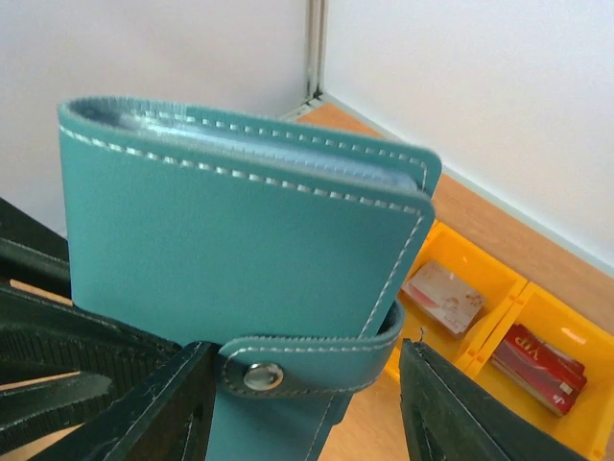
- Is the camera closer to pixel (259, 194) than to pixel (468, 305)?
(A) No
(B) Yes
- B
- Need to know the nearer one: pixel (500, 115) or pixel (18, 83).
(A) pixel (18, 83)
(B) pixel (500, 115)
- A
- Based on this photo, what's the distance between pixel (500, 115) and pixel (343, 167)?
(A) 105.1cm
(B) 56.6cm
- B
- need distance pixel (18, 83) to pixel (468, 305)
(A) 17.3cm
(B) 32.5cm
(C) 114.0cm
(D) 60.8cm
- D
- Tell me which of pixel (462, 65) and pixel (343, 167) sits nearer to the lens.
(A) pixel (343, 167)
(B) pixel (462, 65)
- A
